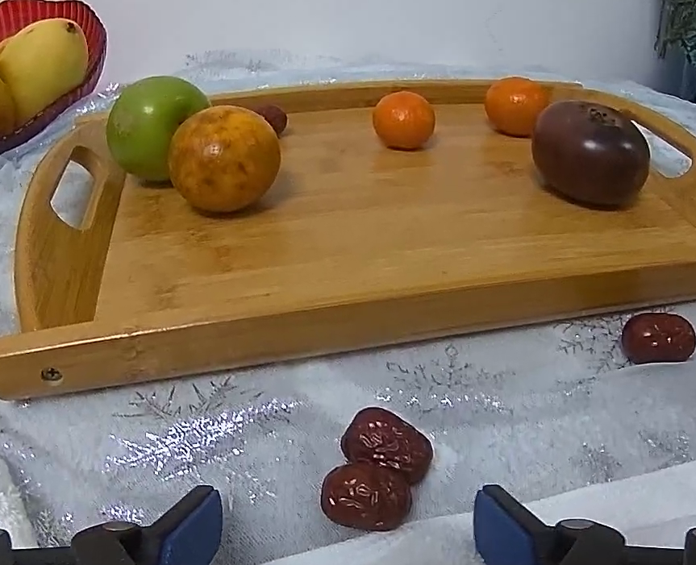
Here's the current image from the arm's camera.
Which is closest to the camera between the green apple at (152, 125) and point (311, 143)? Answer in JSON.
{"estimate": "green apple at (152, 125)"}
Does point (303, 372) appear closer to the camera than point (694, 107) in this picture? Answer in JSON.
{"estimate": true}
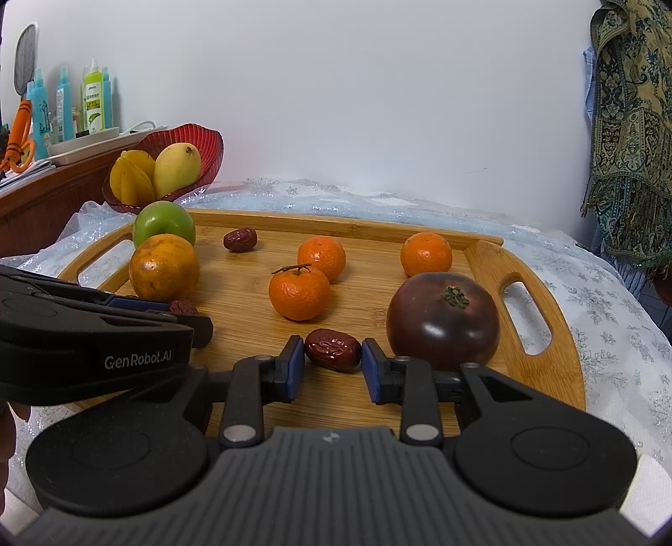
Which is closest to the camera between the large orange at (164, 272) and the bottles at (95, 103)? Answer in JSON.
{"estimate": "large orange"}
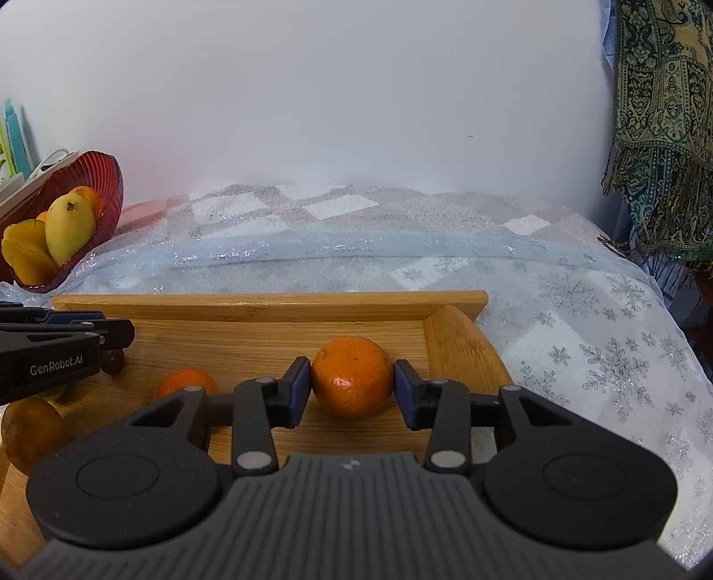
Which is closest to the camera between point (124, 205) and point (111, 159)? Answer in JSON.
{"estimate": "point (111, 159)"}
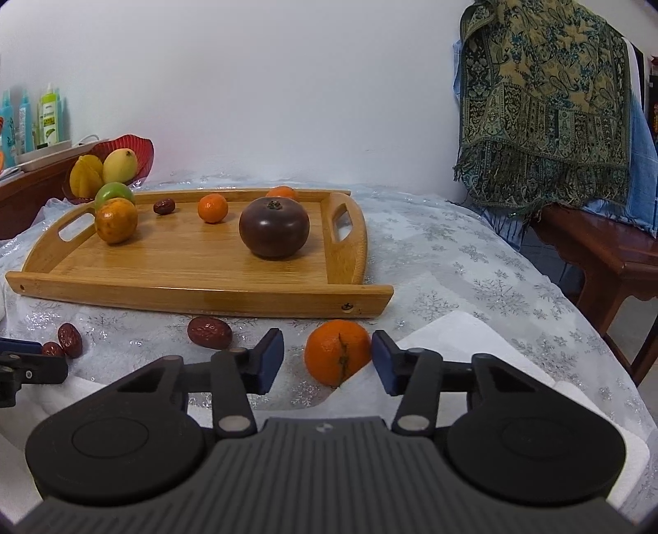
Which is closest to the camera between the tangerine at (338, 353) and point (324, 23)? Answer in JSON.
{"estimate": "tangerine at (338, 353)"}
